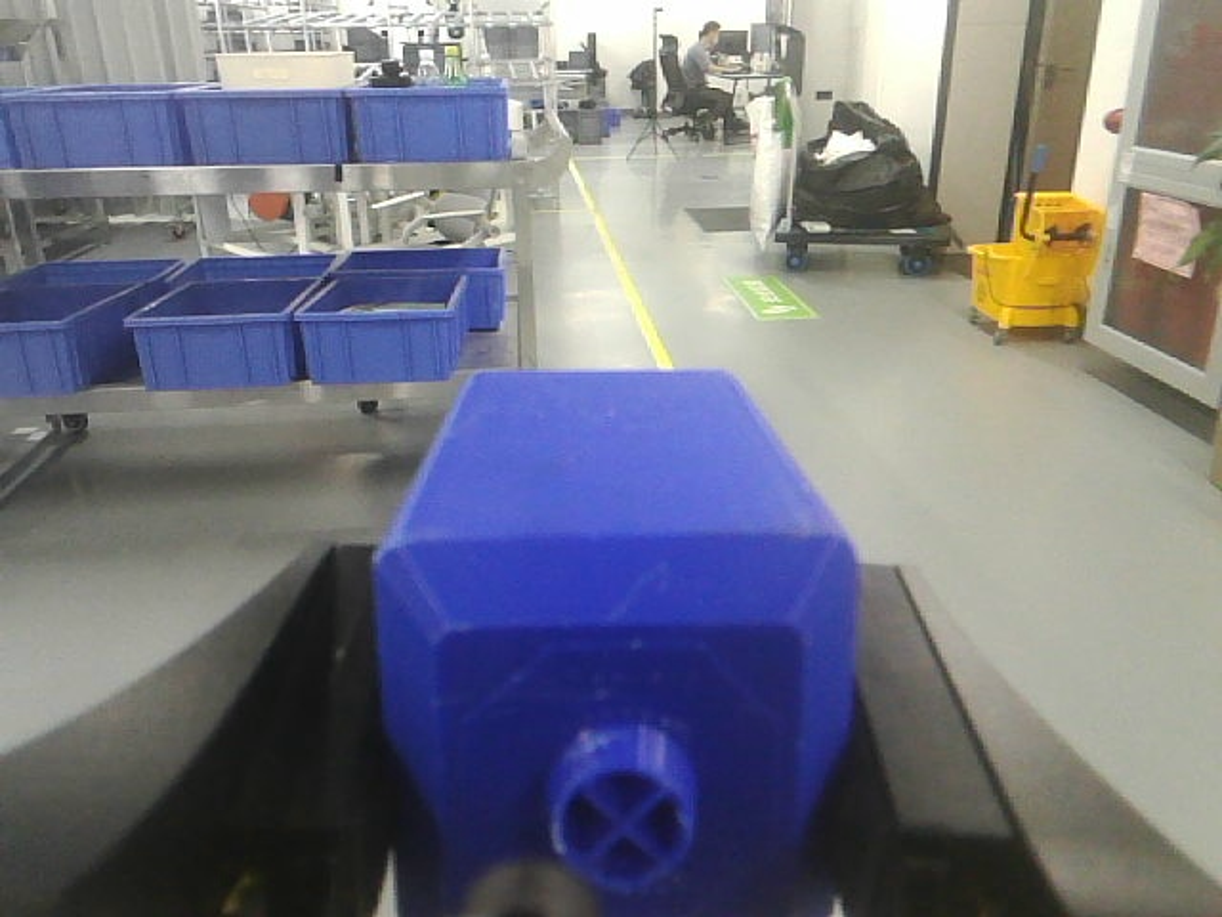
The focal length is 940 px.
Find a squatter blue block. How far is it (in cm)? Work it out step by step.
Location: (617, 581)
Endpoints: (380, 644), (852, 644)
Span in the image = 852 - 380 = 472 px
True span ≈ 4.2 cm
Depth = focal length * true span / span in the image = 940 * 4.2 / 472 = 8.4 cm
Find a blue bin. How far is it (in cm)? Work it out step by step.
Location: (210, 335)
Endpoints: (137, 338), (295, 332)
Span in the image = sqrt((295 - 137)^2 + (338 - 332)^2) = 158 px
True span ≈ 33.8 cm
Depth = focal length * true span / span in the image = 940 * 33.8 / 158 = 201.1 cm
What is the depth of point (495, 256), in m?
2.603
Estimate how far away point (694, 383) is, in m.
0.134
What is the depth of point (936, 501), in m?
2.426
